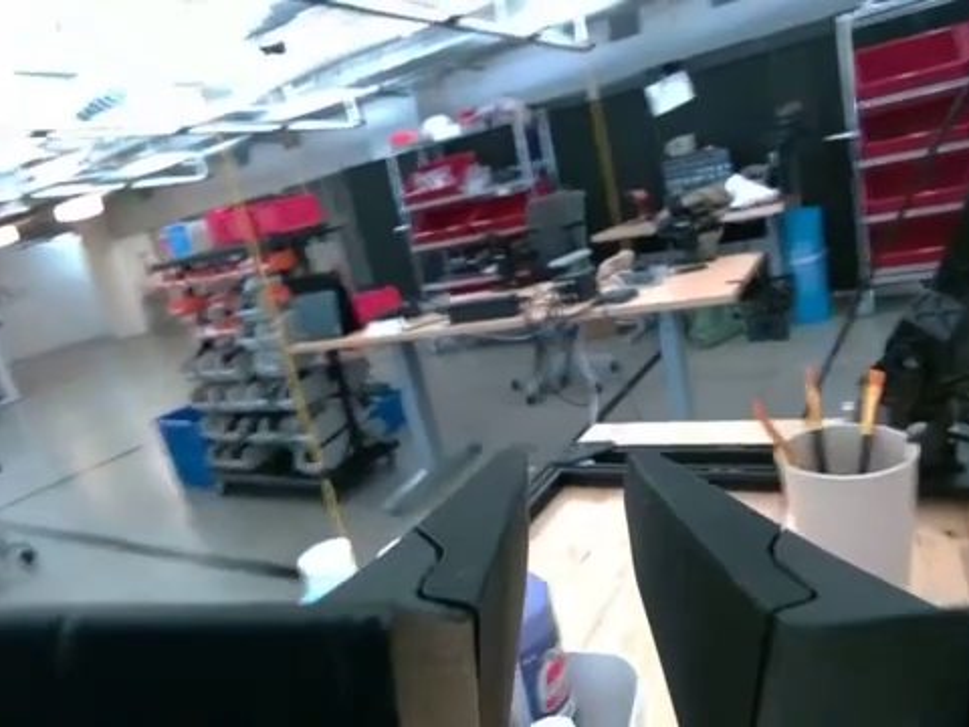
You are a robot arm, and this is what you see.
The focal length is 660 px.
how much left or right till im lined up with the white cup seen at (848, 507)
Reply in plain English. From here, 19cm to the right.
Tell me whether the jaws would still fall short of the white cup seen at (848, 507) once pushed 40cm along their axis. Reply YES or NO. NO
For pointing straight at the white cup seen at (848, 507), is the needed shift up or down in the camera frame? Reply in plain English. Down.
